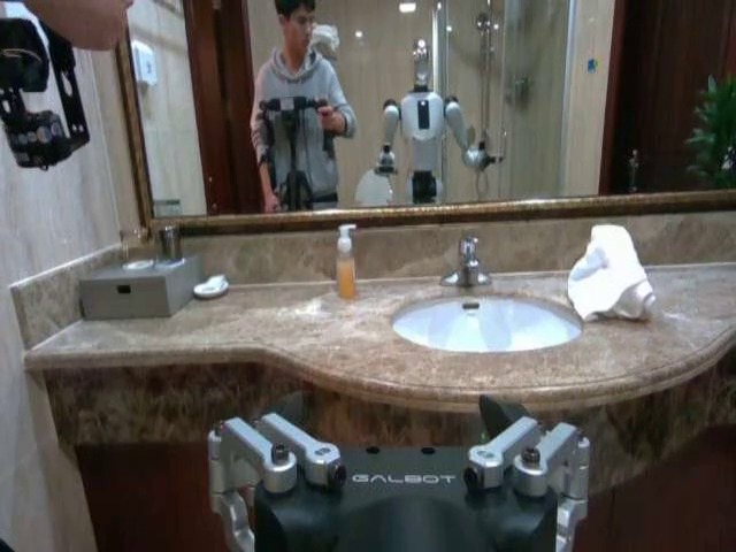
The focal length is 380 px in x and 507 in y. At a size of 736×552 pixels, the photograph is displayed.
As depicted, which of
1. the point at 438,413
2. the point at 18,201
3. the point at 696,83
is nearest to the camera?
the point at 438,413

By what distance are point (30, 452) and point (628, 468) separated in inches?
45.26

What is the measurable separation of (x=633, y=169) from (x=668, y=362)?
1.619 m

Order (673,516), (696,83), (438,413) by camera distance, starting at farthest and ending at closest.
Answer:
1. (696,83)
2. (673,516)
3. (438,413)

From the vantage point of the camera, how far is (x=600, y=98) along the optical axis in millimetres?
2023

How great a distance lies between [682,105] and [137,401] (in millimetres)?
2136

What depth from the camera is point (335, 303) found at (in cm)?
91.9

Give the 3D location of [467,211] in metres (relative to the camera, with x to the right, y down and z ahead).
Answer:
(0.253, -0.138, 1.005)

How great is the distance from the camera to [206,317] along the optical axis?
0.877m

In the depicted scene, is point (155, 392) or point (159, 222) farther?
point (159, 222)

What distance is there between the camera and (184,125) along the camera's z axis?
1336 mm

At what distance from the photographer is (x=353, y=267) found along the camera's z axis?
949mm

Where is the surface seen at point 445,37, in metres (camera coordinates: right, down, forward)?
(0.495, -1.231, 2.542)

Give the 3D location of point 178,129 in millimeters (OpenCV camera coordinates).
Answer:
(-675, -394, 1310)

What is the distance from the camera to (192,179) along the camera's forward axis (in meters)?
1.398

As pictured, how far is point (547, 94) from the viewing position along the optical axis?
2.577m

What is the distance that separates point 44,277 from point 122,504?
1.493 ft

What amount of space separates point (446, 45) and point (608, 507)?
2278 mm

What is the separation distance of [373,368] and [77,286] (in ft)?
2.384

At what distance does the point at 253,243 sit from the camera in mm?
1035

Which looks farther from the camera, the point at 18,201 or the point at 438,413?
the point at 18,201

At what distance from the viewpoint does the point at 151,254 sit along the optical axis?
1.048 meters
